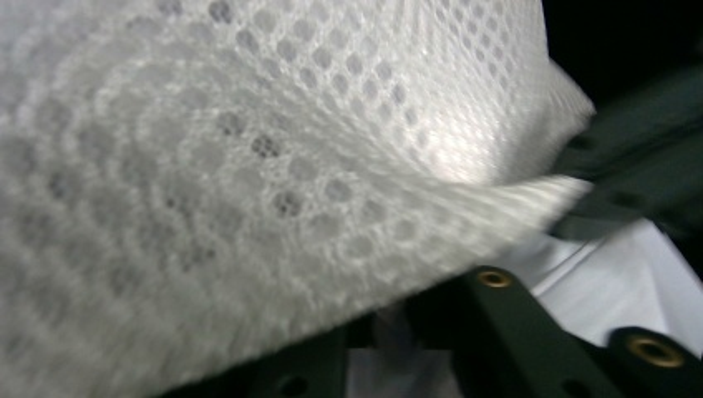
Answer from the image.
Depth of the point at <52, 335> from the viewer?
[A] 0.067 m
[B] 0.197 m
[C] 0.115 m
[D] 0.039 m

[A]

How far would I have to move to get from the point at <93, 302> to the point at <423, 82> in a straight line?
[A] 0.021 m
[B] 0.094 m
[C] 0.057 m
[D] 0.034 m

[B]

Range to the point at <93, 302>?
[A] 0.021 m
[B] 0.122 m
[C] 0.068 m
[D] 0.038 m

[C]

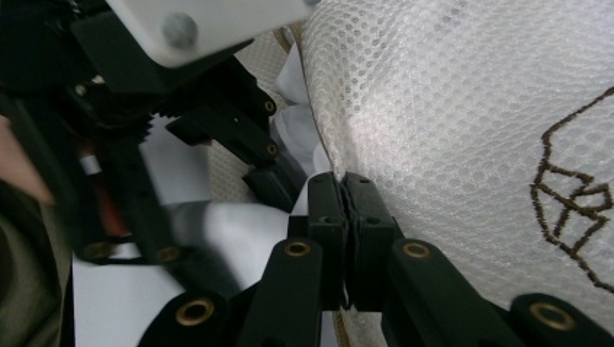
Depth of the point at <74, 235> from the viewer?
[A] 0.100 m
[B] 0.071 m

[A]

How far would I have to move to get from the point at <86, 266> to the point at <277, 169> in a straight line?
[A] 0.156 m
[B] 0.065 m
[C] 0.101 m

[A]

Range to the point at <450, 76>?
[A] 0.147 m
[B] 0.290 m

[A]

